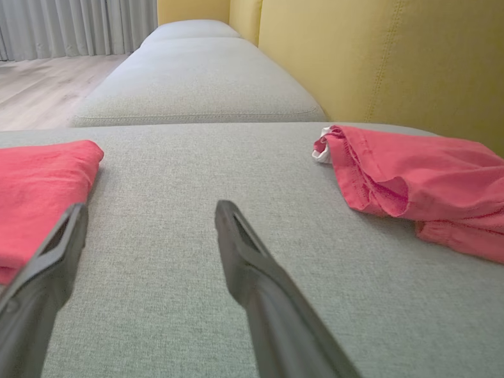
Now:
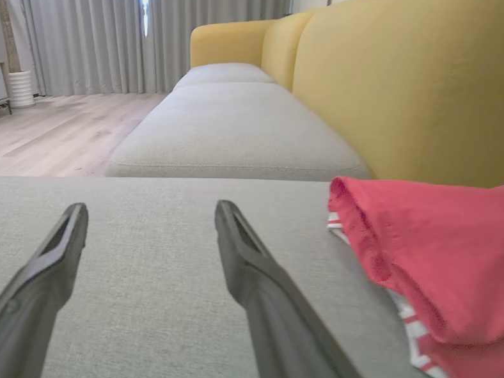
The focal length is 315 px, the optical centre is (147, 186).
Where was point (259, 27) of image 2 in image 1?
out of view
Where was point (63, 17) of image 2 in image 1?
out of view
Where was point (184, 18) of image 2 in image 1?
out of view
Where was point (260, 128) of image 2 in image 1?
[223, 77]
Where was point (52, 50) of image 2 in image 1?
[10, 10]
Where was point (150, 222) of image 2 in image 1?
[109, 160]
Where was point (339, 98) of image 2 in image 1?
[300, 47]
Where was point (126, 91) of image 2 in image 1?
[92, 53]
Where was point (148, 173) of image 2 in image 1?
[112, 125]
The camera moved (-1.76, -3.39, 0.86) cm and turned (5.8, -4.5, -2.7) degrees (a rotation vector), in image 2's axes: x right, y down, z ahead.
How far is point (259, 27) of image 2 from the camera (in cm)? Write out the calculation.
Same point in image 1: out of view, so can't triangulate
Depth by eye ≈ 244.5 cm
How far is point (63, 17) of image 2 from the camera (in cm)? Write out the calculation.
Same point in image 1: out of view, so can't triangulate
Depth by eye ≈ 360.8 cm
